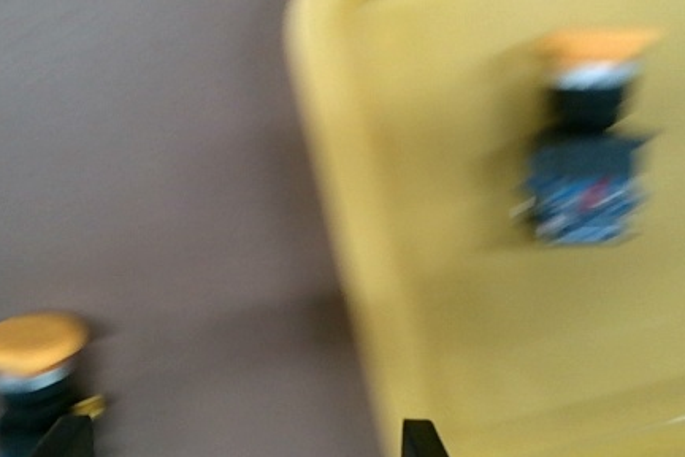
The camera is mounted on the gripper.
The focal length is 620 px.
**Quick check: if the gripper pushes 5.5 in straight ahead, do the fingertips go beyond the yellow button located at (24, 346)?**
Yes.

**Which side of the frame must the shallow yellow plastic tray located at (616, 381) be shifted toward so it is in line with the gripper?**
Left.

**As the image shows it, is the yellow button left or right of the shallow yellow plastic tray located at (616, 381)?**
Left.

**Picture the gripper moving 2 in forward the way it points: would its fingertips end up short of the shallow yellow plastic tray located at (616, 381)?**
Yes.

